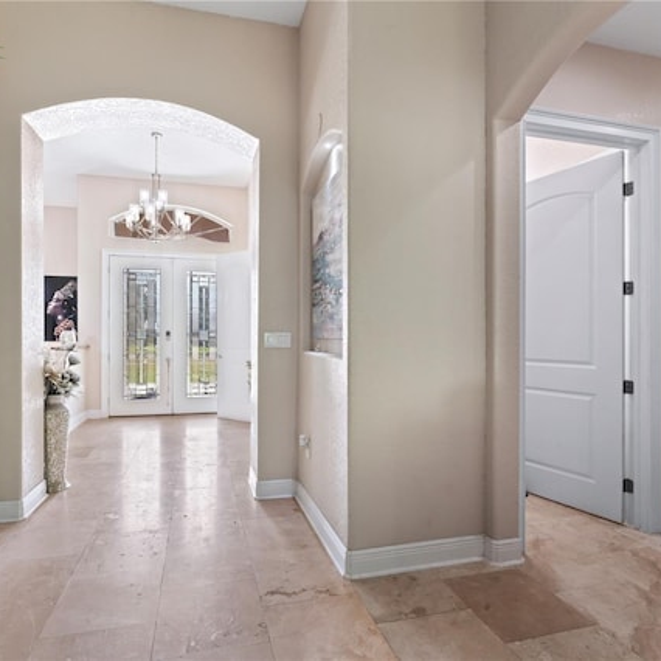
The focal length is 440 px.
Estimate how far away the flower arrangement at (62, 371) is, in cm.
342.4
